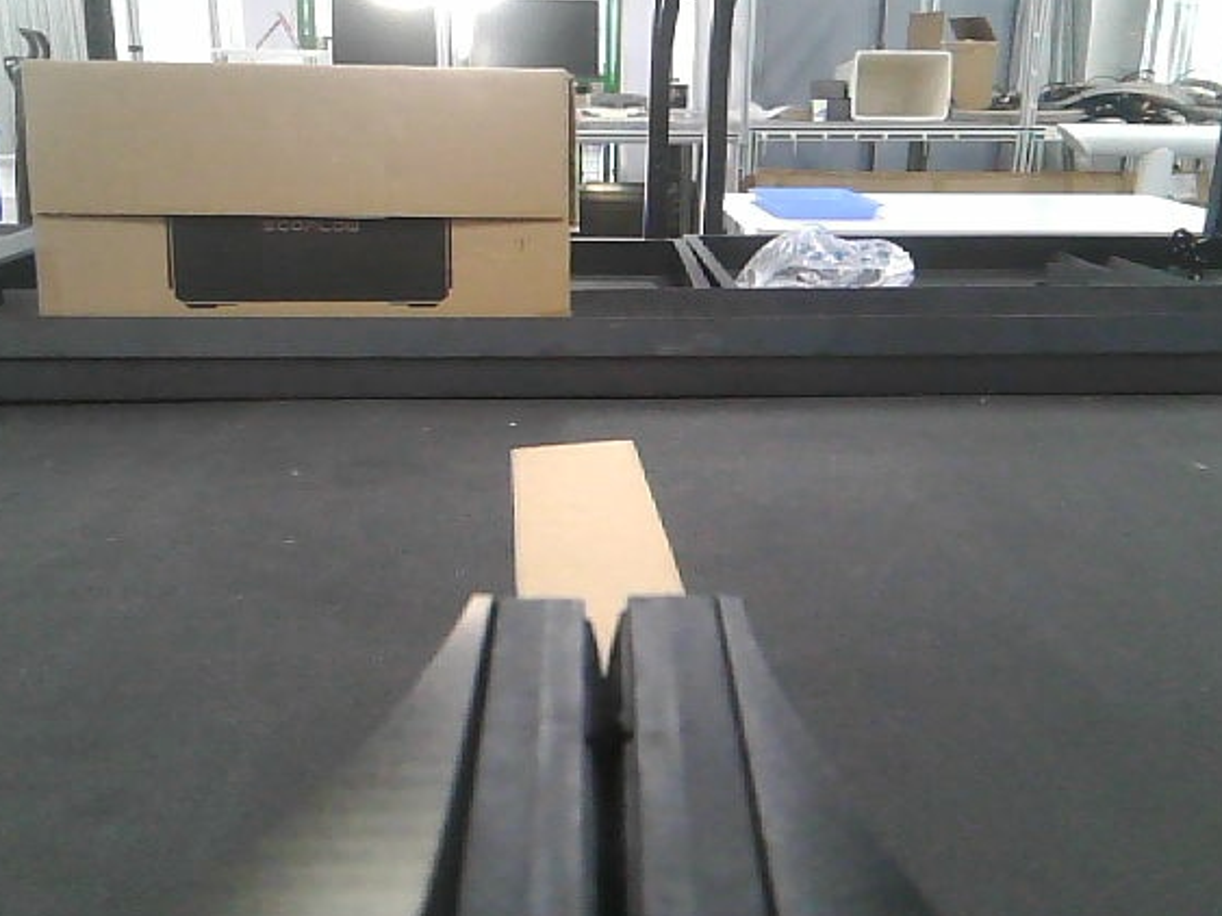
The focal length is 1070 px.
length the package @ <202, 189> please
0.472 m.

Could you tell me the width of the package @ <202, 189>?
0.219 m.

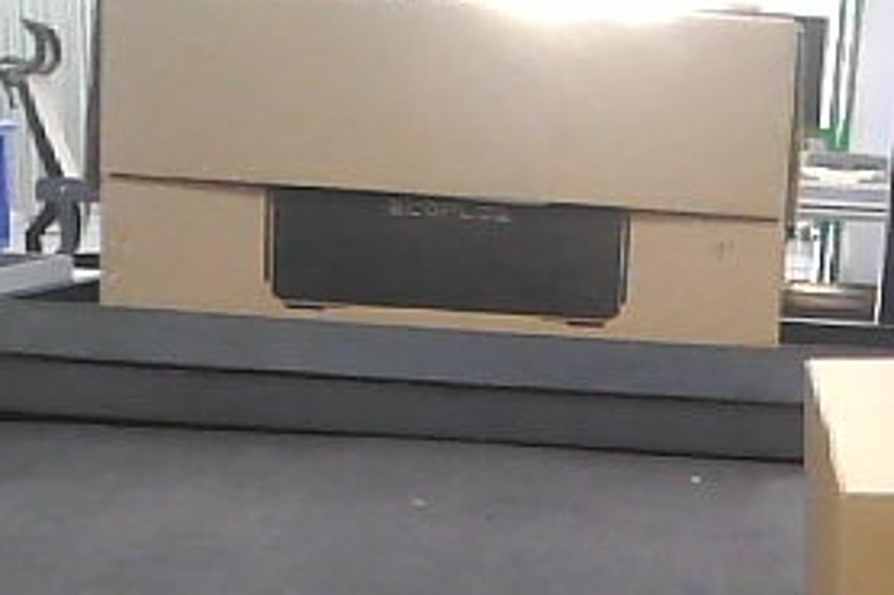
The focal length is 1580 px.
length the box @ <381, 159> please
0.467 m.

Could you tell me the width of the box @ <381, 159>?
0.214 m.

